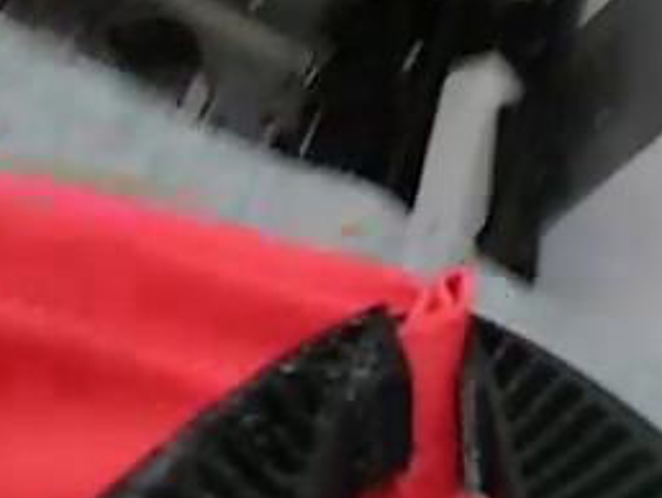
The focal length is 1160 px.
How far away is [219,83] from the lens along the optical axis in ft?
4.375

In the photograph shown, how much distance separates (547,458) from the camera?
4.13 inches

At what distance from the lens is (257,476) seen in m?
0.105

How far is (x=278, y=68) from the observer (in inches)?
54.07

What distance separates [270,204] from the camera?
0.406 m

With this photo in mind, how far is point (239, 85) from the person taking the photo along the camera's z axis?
1.341m
